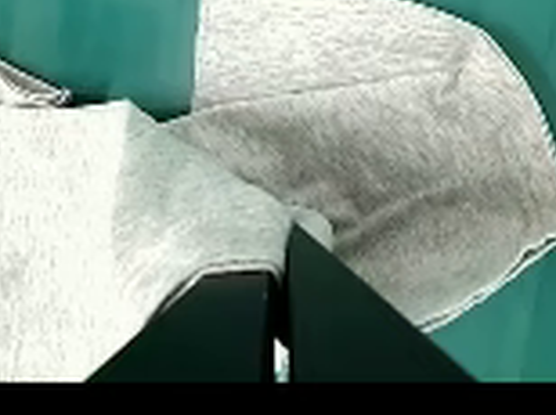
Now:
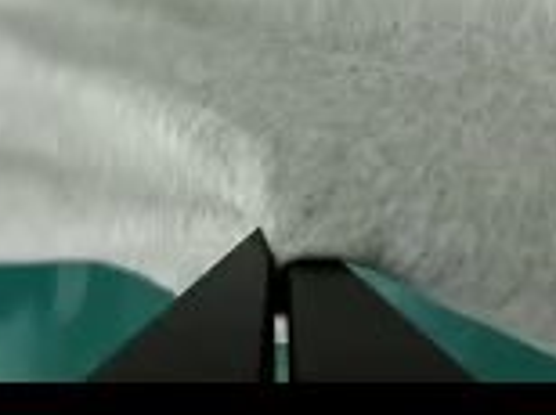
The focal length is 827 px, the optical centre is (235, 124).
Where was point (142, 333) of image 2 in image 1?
on the gripper
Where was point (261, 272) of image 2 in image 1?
on the gripper
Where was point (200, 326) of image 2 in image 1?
on the gripper
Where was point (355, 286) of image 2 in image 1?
on the gripper
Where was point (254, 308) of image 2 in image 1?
on the gripper
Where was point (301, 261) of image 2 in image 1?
on the gripper
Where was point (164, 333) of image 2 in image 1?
on the gripper
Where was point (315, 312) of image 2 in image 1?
on the gripper
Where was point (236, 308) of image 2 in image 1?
on the gripper
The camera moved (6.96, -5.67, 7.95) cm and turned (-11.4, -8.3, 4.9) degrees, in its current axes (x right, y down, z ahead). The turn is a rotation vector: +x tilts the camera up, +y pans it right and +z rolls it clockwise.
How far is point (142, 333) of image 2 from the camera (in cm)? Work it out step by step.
In image 1: it moves with the camera, so can't triangulate
Depth ≈ 11.7 cm
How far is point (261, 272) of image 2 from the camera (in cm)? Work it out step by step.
In image 1: it moves with the camera, so can't triangulate
Depth ≈ 14.0 cm
